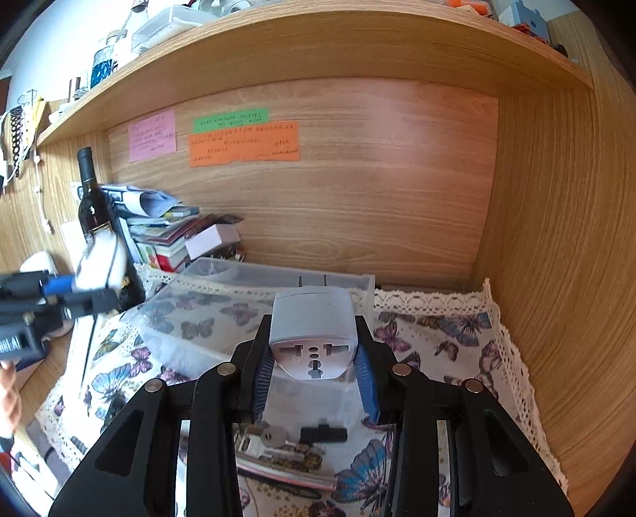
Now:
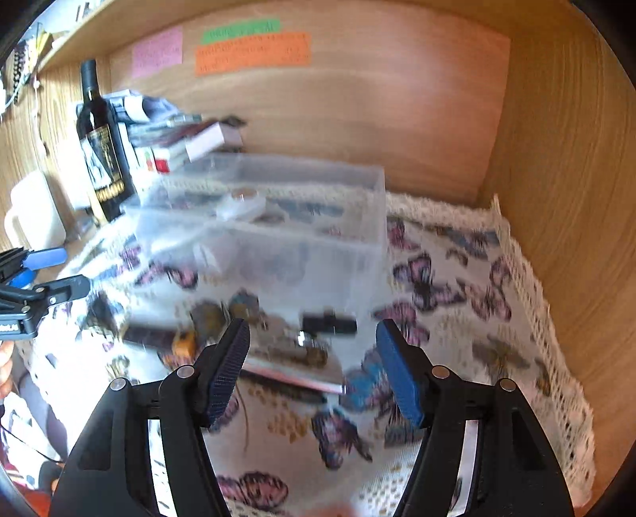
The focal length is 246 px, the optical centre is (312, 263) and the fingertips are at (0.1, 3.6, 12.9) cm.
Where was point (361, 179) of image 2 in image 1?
[354, 283]
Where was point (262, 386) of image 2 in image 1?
[268, 485]
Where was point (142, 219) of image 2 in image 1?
[148, 321]
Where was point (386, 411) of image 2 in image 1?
[370, 502]
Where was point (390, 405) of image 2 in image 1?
[374, 497]
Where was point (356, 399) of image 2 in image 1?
[346, 494]
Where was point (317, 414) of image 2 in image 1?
[313, 504]
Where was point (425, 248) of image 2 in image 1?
[416, 348]
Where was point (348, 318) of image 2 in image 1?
[340, 426]
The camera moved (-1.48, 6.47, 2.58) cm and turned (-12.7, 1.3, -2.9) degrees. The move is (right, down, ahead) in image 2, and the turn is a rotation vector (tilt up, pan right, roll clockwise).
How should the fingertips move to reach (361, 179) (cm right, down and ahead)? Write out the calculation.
Match in image 1: (354, 283)
Lens distortion: too large to triangulate
Estimated depth ≈ 28.9 cm
Right of the camera ≈ 6.2 cm
Down from the camera ≈ -10.5 cm
Offset = (right, down, depth) − fingertips = (6.2, -10.5, 28.9) − (0.1, 3.6, 12.9) = (6.1, -14.1, 16.0) cm
If I closed now, would that point be between the fingertips? no
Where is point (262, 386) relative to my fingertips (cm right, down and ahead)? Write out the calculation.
Match in image 1: (268, 485)
Lens distortion: too large to triangulate
Estimated depth ≈ 15.4 cm
Right of the camera ≈ -3.5 cm
Down from the camera ≈ 8.6 cm
Offset = (right, down, depth) − fingertips = (-3.5, 8.6, 15.4) − (0.1, 3.6, 12.9) = (-3.6, 5.0, 2.5) cm
If I closed now, would that point be between the fingertips? no
